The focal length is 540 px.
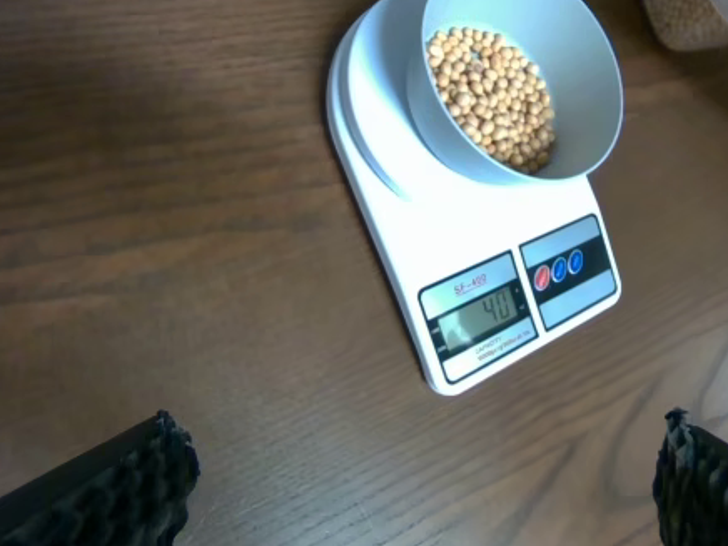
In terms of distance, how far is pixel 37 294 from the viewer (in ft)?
0.836

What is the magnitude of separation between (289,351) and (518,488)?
0.159m

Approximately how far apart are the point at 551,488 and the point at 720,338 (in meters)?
0.194

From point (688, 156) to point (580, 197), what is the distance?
155 mm

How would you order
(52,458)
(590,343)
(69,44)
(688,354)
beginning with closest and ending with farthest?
(52,458) → (69,44) → (590,343) → (688,354)

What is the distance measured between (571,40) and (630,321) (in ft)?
0.638

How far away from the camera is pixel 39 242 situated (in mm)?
258

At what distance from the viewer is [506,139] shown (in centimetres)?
29.2

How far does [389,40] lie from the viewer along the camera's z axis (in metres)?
0.287

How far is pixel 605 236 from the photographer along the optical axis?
0.342m

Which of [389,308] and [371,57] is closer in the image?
[371,57]

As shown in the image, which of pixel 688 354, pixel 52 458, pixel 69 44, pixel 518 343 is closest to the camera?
pixel 52 458

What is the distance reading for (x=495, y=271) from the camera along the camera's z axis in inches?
12.15

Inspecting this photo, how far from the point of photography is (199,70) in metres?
0.294

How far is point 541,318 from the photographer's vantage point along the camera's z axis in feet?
1.049

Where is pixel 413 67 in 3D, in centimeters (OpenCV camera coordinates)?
(2.5, -10.1, 26.2)

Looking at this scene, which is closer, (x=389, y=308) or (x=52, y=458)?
(x=52, y=458)

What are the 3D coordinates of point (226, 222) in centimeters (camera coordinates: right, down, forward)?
(-6.9, -2.6, 28.5)

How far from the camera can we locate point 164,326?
269 millimetres

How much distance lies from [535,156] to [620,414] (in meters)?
0.186

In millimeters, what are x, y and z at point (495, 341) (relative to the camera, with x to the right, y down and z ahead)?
(76, 39, 307)

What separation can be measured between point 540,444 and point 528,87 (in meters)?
0.215
